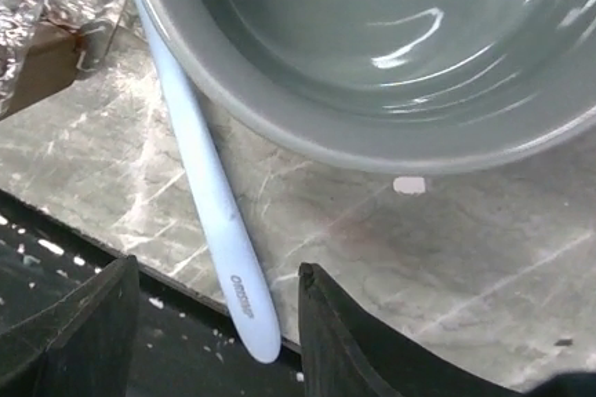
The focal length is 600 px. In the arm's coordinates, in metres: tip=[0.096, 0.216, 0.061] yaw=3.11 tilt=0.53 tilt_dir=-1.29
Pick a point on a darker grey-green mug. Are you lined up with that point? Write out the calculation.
Darker grey-green mug: pixel (420, 17)
Going straight down, the gripper lands at: (250, 196)
Gap right in the image ≈ 0.047 m
Gap up in the image ≈ 0.059 m
Image right, in the arm's axes = (cos(yaw), sin(yaw)) = (cos(3.11), sin(3.11)) = (-1.000, 0.032)
Image up, in the arm's axes = (-sin(yaw), cos(yaw)) = (-0.032, -1.000)
Move = gap right × image right + gap up × image up = 0.047 × (-1.000, 0.032) + 0.059 × (-0.032, -1.000) = (-0.049, -0.057) m
New position = tip + move = (0.096, 0.216) + (-0.049, -0.057) = (0.047, 0.159) m
Length of the move = √((-0.049)² + (-0.057)²) = 0.075 m
Lined up (within 0.02 m)? 0.075 ≥ 0.02, so no
